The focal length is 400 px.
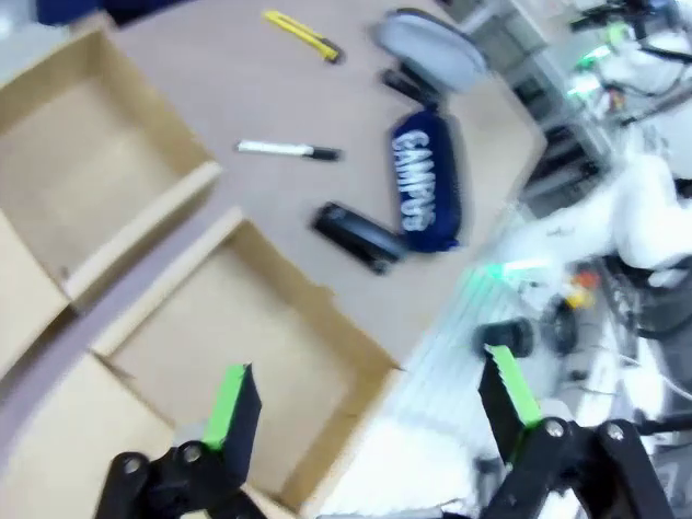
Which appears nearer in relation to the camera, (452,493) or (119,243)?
(119,243)

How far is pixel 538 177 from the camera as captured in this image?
5.996 ft

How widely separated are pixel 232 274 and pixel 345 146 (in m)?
0.25

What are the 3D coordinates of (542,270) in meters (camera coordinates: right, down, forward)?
(0.427, 0.024, 0.793)

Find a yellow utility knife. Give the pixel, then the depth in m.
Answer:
(304, 34), 0.571 m

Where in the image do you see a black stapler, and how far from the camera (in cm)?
(354, 237), 47.5 cm

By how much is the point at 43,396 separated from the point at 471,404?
731 millimetres

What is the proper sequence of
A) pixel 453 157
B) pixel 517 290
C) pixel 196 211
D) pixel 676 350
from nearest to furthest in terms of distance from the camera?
1. pixel 196 211
2. pixel 453 157
3. pixel 517 290
4. pixel 676 350

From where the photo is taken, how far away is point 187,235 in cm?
40.9

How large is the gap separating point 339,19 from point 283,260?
0.50 metres

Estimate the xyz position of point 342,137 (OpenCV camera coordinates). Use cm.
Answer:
(-0.6, -17.6, 55.5)

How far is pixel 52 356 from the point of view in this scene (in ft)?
0.99

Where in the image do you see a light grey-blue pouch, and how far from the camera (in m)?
[430,47], 0.656 m

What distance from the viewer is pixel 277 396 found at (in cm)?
41.4

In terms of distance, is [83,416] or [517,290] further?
[517,290]

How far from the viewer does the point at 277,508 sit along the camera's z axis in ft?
0.97

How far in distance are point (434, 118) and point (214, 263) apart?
0.38m

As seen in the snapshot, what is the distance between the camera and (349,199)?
53.4 cm

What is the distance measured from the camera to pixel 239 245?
41.9 cm

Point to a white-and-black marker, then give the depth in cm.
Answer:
(288, 151), 50.0 cm

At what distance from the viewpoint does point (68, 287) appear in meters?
0.26
